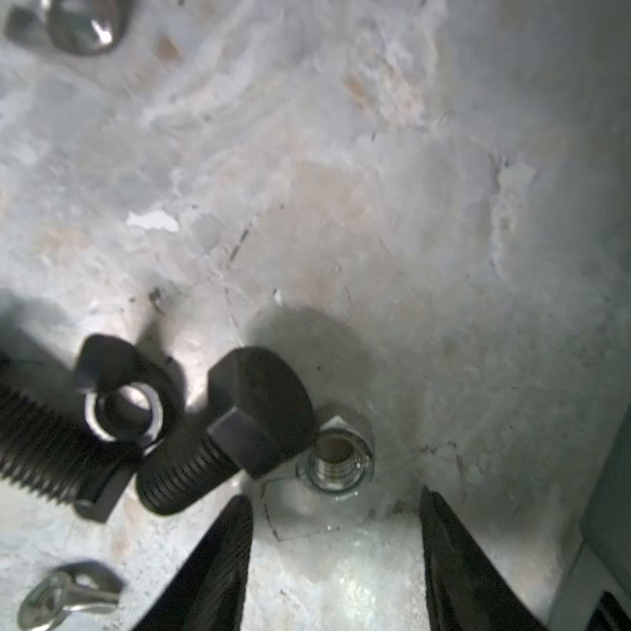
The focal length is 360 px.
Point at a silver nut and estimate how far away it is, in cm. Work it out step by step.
Pixel: (335, 467)
Endpoints: (325, 494), (356, 414)
Apparent size = √((356 - 325)² + (494 - 414)²) = 86 px
True size ≈ 2.2 cm
Depth = focal length × true size / apparent size = 360 × 2.2 / 86 = 9.2 cm
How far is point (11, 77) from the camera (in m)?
0.073
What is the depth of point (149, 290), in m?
0.083
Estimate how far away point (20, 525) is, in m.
0.095
